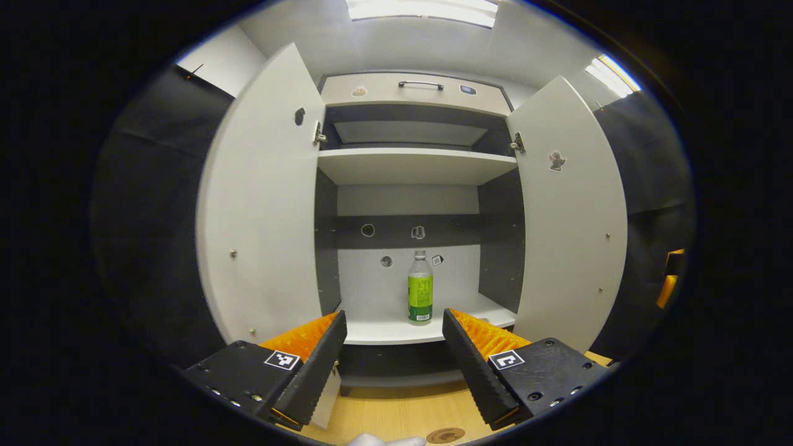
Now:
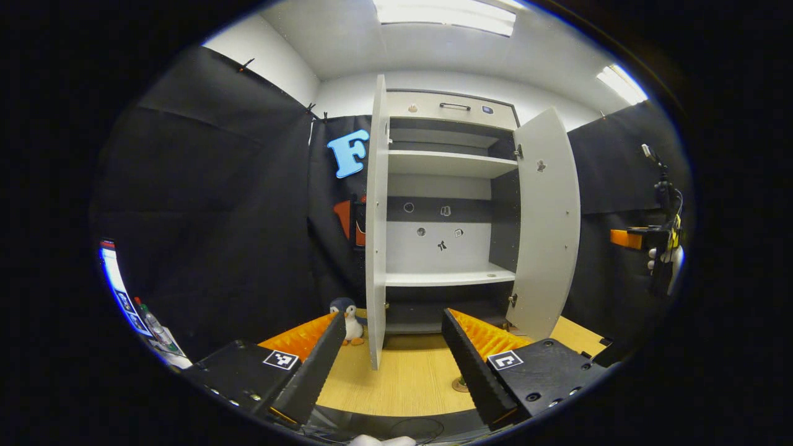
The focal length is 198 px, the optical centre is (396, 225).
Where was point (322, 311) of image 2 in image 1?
hidden
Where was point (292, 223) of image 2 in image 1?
hidden
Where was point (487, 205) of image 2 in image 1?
[474, 221]
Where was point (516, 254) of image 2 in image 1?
[519, 287]
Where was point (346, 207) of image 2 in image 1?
hidden
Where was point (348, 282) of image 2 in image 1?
hidden
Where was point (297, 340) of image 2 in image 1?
on the gripper
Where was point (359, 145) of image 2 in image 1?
hidden
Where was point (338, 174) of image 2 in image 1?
hidden
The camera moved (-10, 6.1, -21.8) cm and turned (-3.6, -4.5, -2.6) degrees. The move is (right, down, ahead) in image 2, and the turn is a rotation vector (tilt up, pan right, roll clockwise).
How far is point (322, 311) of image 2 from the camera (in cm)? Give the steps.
Same point in image 1: hidden, so can't triangulate
Estimated depth ≈ 114.8 cm
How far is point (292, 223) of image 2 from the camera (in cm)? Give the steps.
Same point in image 1: hidden, so can't triangulate
Estimated depth ≈ 101.2 cm
